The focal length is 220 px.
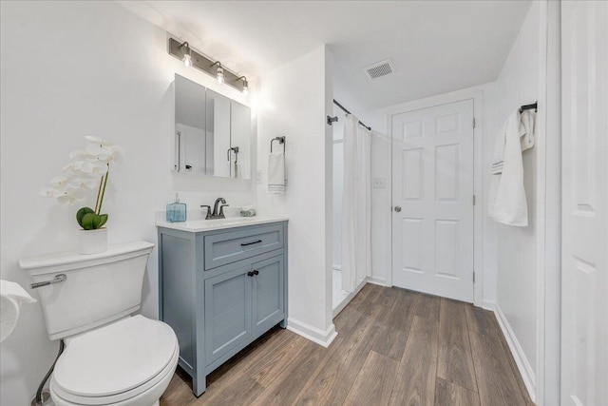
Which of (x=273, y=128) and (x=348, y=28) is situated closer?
(x=348, y=28)

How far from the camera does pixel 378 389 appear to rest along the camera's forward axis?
121 centimetres

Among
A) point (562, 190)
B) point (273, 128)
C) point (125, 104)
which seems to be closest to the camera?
point (562, 190)

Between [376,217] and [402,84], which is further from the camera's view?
[376,217]

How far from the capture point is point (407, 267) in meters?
2.50

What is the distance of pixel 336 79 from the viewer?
2.03m

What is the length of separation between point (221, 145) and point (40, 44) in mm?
987

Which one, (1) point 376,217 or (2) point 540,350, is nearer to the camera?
(2) point 540,350

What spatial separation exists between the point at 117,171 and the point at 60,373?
955 millimetres

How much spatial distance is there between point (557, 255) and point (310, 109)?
163 centimetres

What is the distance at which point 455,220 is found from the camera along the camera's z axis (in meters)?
2.23

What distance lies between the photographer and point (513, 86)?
1541mm

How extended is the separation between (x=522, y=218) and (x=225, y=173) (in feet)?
6.53

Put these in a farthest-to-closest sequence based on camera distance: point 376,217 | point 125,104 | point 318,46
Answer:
point 376,217 → point 318,46 → point 125,104

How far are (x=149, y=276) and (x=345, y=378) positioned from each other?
53.4 inches

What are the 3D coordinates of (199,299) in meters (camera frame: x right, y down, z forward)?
(-0.56, 0.52, 1.17)

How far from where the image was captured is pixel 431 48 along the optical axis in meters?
1.62

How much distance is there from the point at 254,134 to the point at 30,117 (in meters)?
1.32

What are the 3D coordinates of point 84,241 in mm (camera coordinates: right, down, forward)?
(-1050, 186, 1035)

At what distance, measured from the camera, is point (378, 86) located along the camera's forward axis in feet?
6.97

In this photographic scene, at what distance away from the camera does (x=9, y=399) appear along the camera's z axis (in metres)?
0.95

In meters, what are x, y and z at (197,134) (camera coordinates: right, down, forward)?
(-0.80, -0.51, 1.62)

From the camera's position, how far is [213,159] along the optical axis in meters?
1.73
